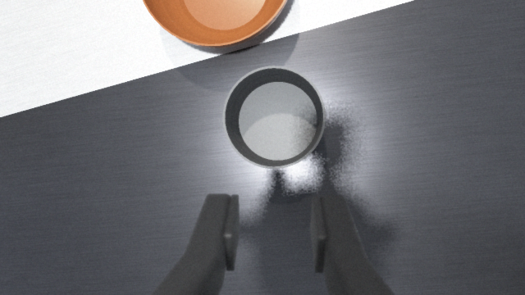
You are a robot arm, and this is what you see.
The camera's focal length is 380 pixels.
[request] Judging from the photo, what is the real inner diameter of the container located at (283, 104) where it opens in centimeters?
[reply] about 8.7 centimeters
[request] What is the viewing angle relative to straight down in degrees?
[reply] about 6°
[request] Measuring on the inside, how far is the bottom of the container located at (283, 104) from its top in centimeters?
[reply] about 5.6 centimeters
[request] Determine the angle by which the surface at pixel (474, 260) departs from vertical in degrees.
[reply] about 90°
